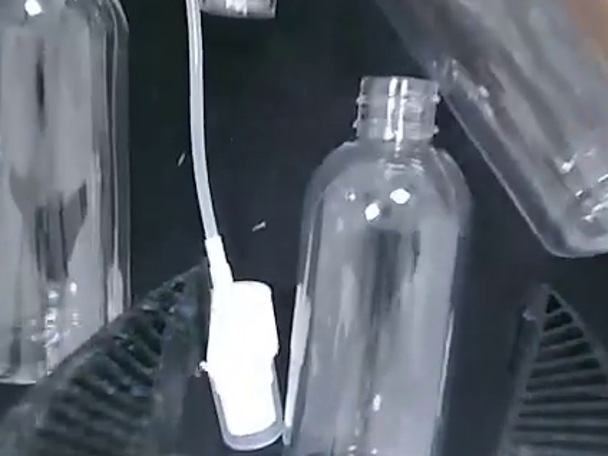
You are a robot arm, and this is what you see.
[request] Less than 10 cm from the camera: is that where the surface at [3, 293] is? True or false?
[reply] false
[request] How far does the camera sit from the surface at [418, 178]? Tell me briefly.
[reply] The surface at [418, 178] sits 16.2 cm from the camera.
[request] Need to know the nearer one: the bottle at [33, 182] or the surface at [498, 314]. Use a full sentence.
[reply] Of the two, the bottle at [33, 182] and the surface at [498, 314], the one nearest the camera is the bottle at [33, 182].
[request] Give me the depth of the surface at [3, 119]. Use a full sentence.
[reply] Measured from the camera, the surface at [3, 119] is 14.8 cm away.
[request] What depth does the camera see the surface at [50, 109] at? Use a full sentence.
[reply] In this image, the depth of the surface at [50, 109] is roughly 15.0 cm.
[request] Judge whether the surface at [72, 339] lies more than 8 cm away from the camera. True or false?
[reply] true
